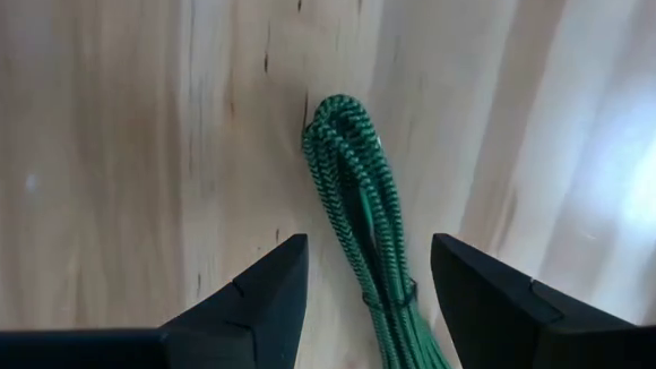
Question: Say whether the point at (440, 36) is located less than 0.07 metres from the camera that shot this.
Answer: no

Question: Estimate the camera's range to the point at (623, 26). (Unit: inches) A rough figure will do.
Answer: 5

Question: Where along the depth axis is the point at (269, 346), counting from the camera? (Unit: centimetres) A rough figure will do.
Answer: 7

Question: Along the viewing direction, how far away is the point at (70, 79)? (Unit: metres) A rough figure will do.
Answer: 0.11

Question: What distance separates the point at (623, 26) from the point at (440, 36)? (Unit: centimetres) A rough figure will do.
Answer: 7

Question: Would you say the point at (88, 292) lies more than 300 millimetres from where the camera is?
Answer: no

